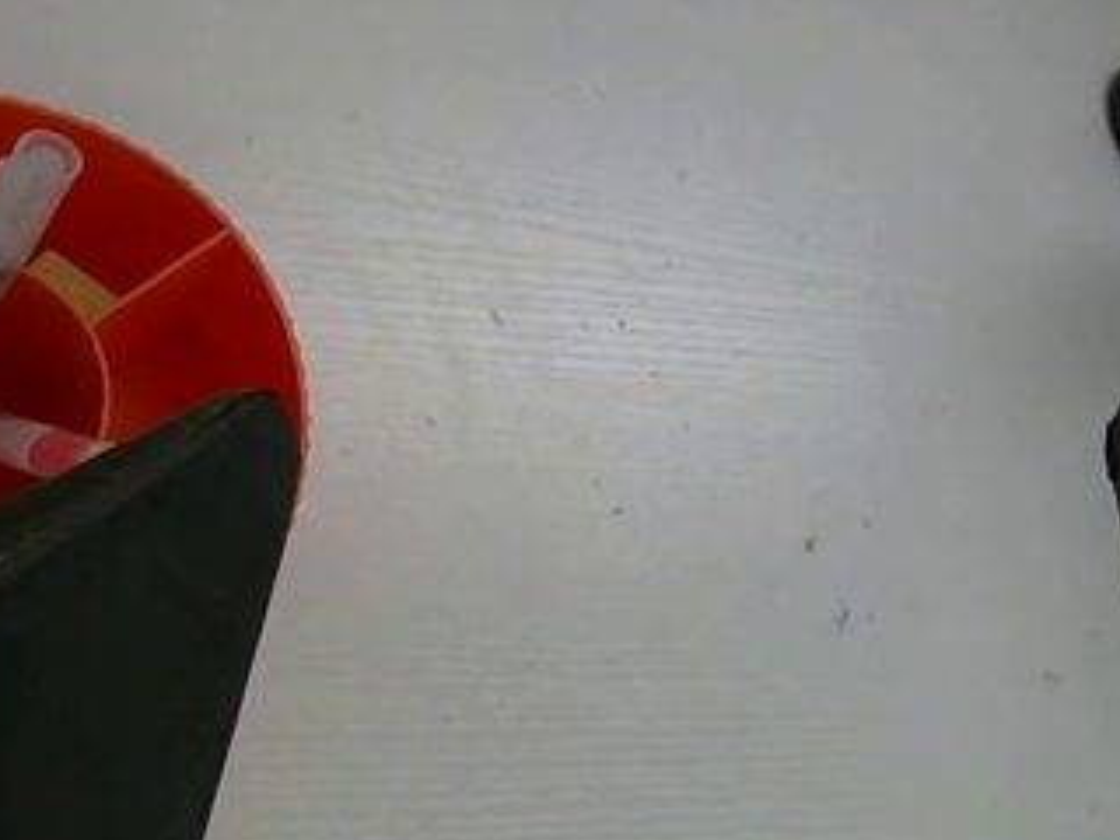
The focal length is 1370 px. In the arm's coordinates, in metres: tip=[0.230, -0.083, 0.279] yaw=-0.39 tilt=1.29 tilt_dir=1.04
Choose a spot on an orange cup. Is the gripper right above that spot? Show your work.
Orange cup: pixel (155, 232)
Where the gripper would land: (291, 648)
Offset right in the picture ≈ -0.053 m
Offset up in the picture ≈ 0.084 m
Picture right, in the arm's axes = (cos(yaw), sin(yaw)) = (cos(-0.39), sin(-0.39)) = (0.925, -0.380)
Picture up, in the arm's axes = (-sin(yaw), cos(yaw)) = (0.380, 0.925)
Move = offset right × picture right + offset up × picture up = -0.053 × (0.925, -0.380) + 0.084 × (0.380, 0.925) = (-0.017, 0.098) m
Goal = tip + move = (0.230, -0.083) + (-0.017, 0.098) = (0.213, 0.015) m
Length of the move = √((-0.017)² + 0.098²) = 0.099 m
Lined up (within 0.02 m)? 0.099 ≥ 0.02, so no
